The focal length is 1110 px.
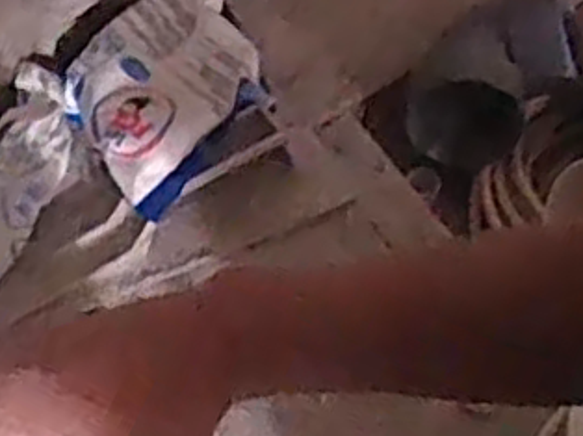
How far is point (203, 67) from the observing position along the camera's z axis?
27.82 inches

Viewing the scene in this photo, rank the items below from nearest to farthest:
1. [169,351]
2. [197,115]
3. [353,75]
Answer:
[169,351]
[197,115]
[353,75]

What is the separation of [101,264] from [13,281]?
0.06 m

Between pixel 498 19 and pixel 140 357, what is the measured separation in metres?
0.45

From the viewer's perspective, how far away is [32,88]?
2.428 feet

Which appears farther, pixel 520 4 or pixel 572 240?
pixel 520 4

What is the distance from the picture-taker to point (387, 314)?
0.42m

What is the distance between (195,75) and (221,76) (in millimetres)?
17

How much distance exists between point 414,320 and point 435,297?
0.038ft

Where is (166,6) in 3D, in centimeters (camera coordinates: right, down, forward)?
(-8.1, -13.7, 72.3)

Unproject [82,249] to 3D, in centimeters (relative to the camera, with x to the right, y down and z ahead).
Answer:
(-13.4, 2.0, 71.3)

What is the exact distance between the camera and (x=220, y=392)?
0.40 m

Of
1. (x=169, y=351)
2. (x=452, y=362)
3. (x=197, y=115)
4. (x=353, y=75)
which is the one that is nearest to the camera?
(x=169, y=351)

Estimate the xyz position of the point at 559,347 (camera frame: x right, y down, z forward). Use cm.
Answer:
(10.9, 5.3, 44.4)

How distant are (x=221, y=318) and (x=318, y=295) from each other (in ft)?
0.12

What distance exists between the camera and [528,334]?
1.444 ft

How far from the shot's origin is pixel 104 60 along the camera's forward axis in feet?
2.35

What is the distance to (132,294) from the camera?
0.70 metres

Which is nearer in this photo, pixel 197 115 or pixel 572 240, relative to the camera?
pixel 572 240

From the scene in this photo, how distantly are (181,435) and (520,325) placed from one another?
5.63 inches

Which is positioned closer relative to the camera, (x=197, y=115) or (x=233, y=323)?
(x=233, y=323)

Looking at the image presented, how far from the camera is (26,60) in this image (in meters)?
0.74

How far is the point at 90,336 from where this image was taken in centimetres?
37.8
